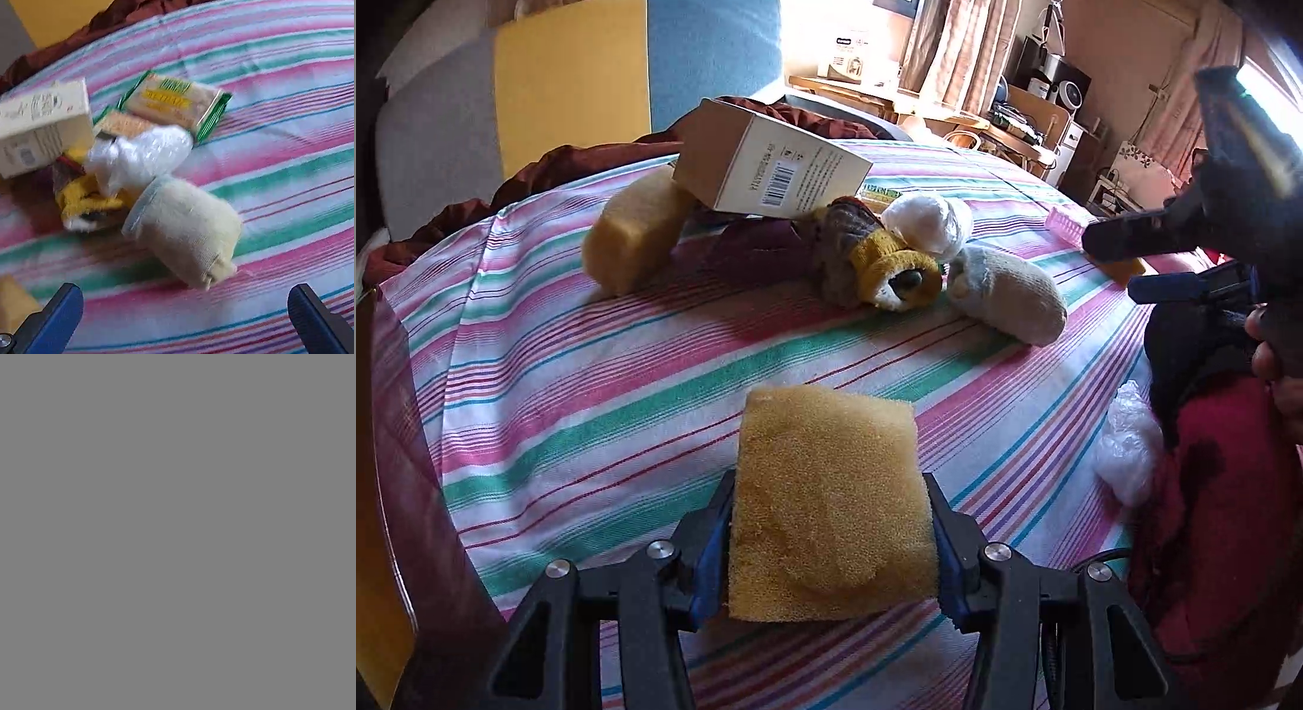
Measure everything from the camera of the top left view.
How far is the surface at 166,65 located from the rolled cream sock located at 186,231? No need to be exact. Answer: 232 mm
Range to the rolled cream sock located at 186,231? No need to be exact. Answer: 153 mm
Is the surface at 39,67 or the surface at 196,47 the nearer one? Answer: the surface at 196,47
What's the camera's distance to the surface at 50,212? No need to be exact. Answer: 244 mm
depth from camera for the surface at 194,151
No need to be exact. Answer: 234 mm
